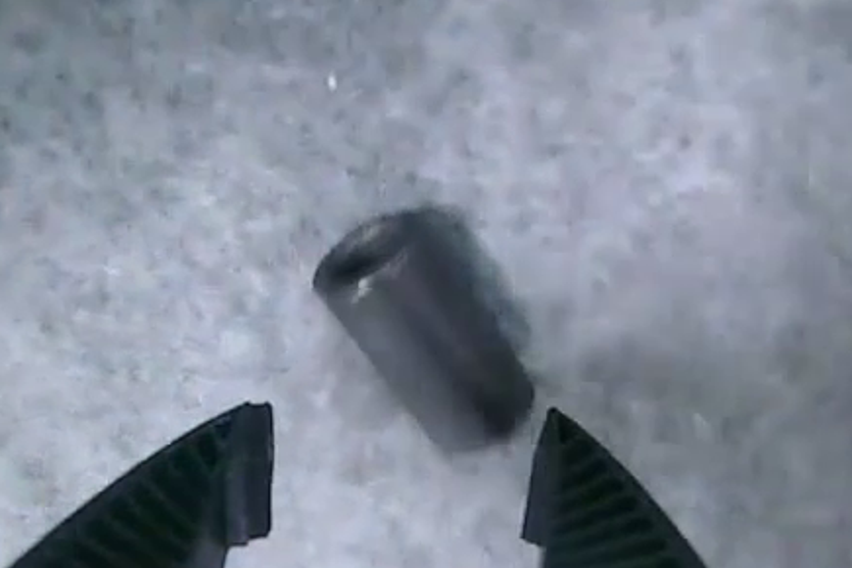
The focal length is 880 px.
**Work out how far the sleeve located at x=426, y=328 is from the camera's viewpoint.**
0.121 m.

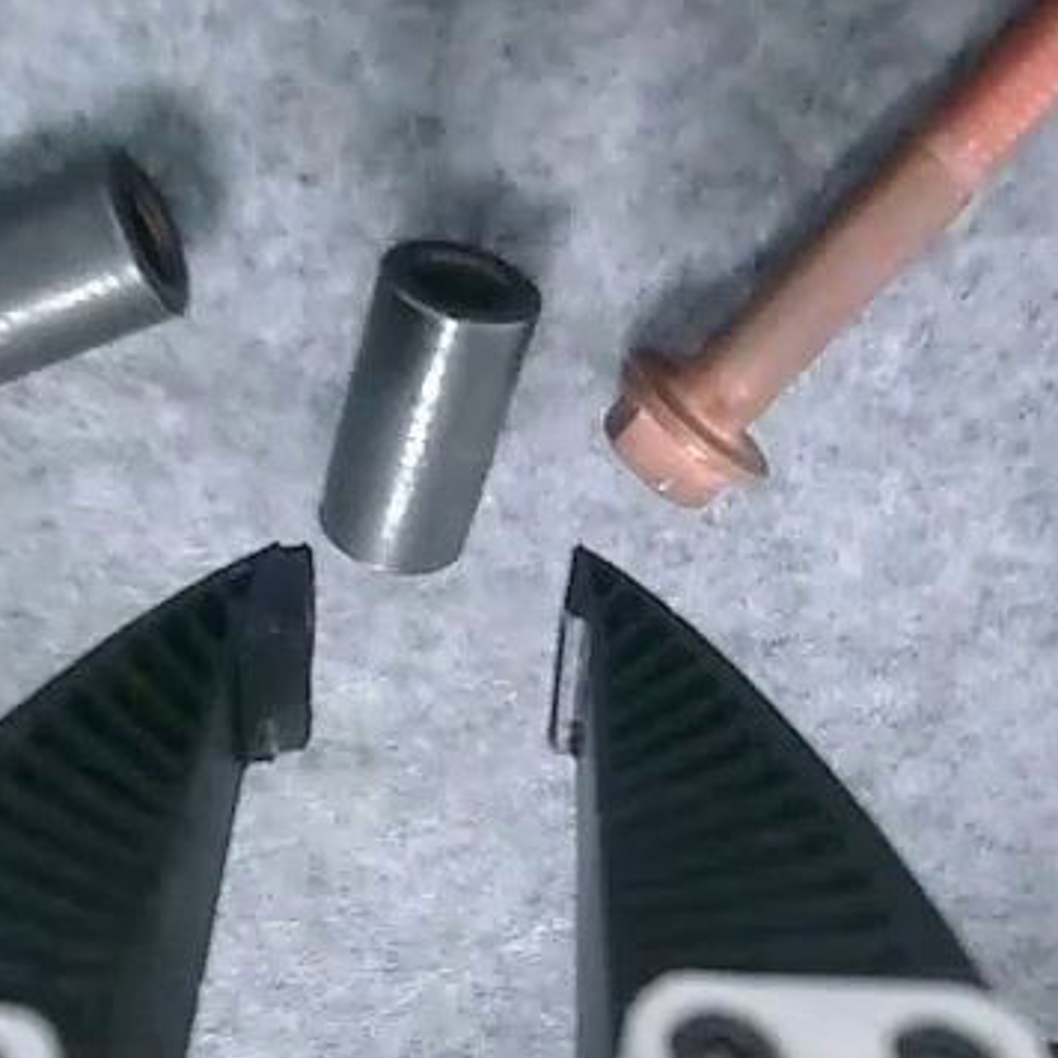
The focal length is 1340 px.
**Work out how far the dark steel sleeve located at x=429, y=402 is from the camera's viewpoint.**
0.141 m.

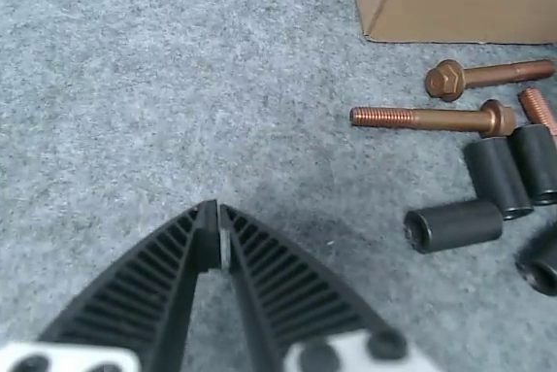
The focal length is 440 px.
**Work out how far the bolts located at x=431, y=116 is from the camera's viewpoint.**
0.208 m.

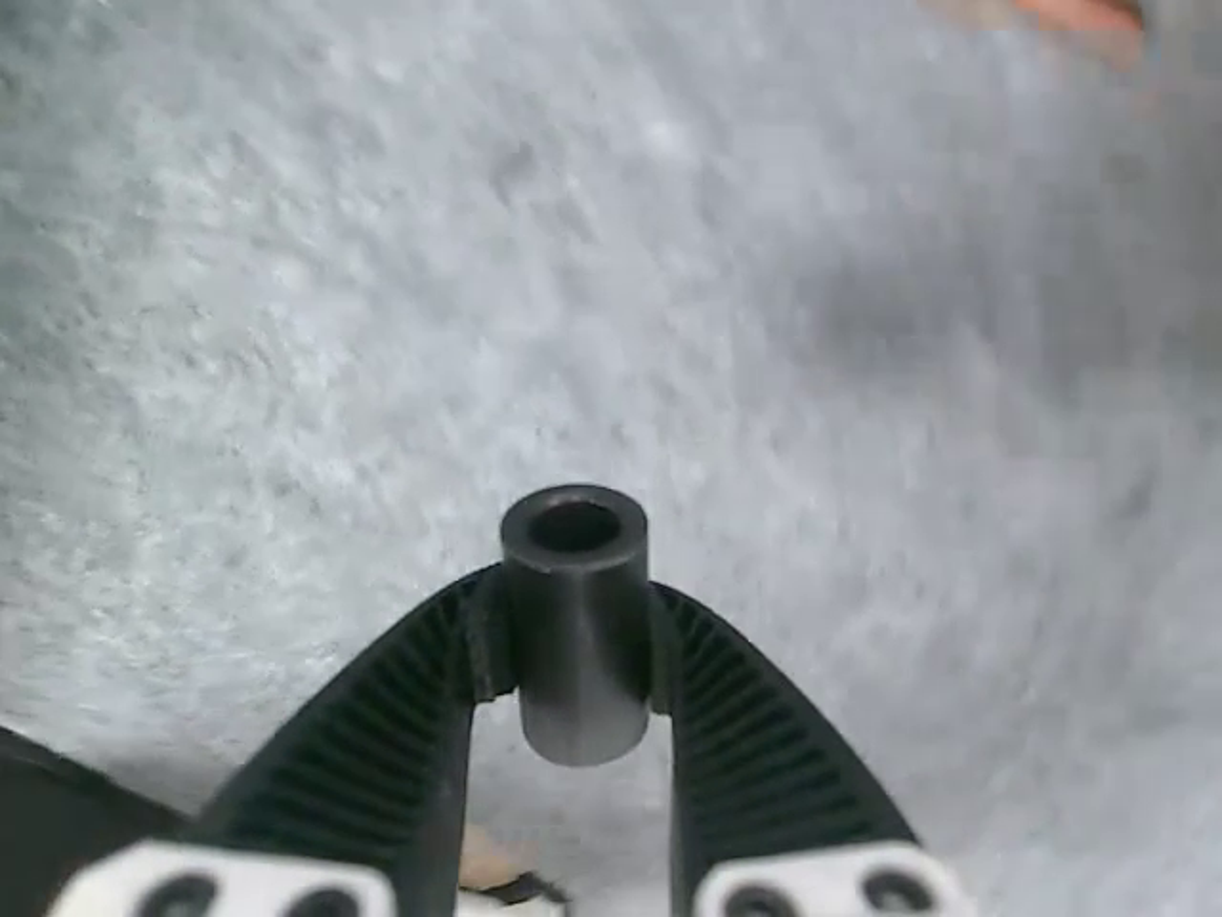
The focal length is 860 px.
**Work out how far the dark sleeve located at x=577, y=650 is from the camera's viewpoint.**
0.118 m.

